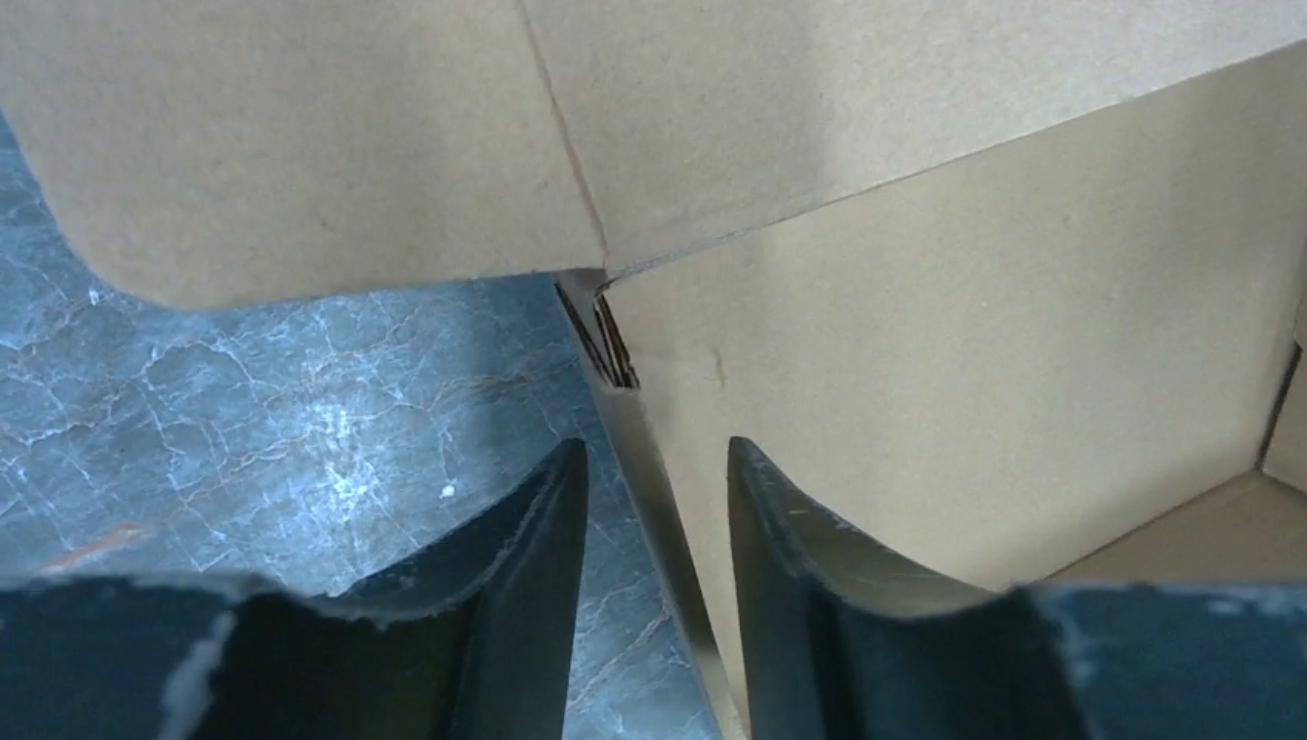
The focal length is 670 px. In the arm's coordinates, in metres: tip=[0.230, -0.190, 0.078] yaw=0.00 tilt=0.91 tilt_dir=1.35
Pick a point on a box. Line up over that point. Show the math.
Box: at (919, 222)
Going straight down, the gripper lands at: (605, 432)
Offset right in the picture ~ 0.097 m
Offset up in the picture ~ 0.065 m
Picture right, in the arm's axes = (cos(yaw), sin(yaw)) = (cos(0.00), sin(0.00)) = (1.000, 0.000)
Picture up, in the arm's axes = (-sin(yaw), cos(yaw)) = (0.000, 1.000)
Move = offset right * picture right + offset up * picture up = 0.097 * (1.000, 0.000) + 0.065 * (0.000, 1.000) = (0.097, 0.065) m
Target = tip + move = (0.230, -0.190) + (0.097, 0.065) = (0.327, -0.125) m
Distance to move = sqrt(0.097**2 + 0.065**2) = 0.117 m
Lined up before moving (within 0.02 m)? 0.117 >= 0.02, so no
